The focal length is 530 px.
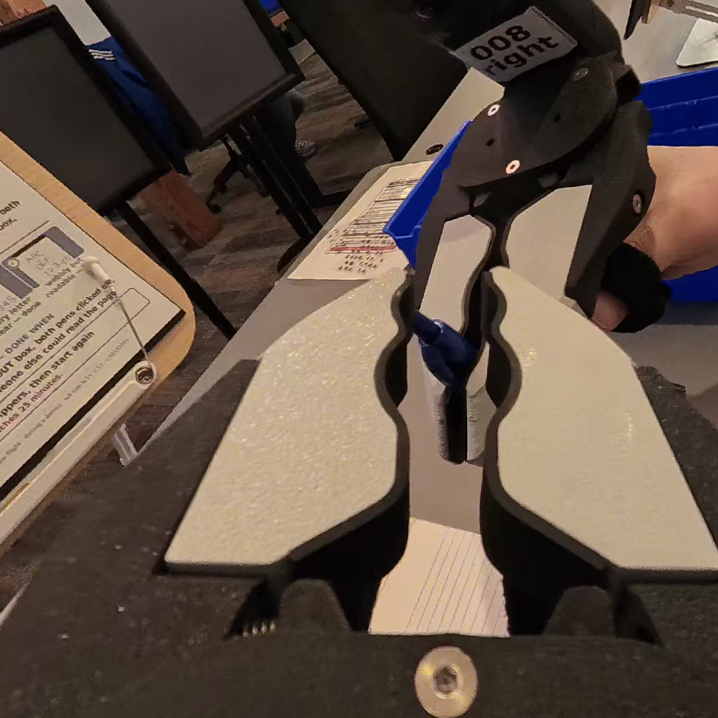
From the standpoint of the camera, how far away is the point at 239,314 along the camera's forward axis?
2398 millimetres

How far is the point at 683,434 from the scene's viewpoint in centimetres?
7.6

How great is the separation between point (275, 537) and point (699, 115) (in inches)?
21.81

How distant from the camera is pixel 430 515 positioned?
37.3cm

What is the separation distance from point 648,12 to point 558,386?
767 millimetres

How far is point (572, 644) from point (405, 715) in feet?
0.055

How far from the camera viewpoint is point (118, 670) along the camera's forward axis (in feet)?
0.202

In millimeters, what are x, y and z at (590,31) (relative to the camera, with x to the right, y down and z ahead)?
(84, -120, 172)

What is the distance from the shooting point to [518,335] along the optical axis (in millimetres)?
99

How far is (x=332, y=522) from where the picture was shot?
0.072m

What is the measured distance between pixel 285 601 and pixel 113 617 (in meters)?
0.018

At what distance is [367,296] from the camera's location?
0.373ft

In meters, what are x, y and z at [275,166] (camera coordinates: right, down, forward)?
(-0.150, -0.367, 1.016)

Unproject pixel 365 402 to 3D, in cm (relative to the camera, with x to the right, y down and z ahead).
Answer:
(0.2, 0.6, 8.9)

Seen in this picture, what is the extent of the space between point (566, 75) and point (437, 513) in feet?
0.934

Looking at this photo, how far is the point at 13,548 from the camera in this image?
1974 mm

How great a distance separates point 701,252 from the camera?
0.186m

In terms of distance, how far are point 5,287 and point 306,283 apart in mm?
360
